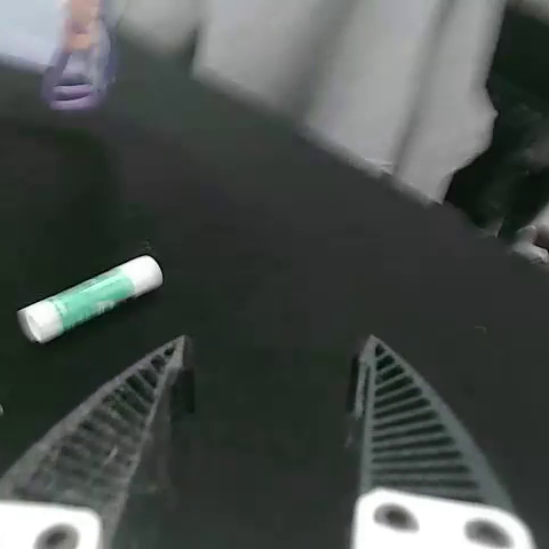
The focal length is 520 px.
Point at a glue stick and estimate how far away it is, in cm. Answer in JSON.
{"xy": [90, 297], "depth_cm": 29.4}
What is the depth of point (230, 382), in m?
0.30
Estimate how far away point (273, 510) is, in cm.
25.8
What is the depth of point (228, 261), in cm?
35.1
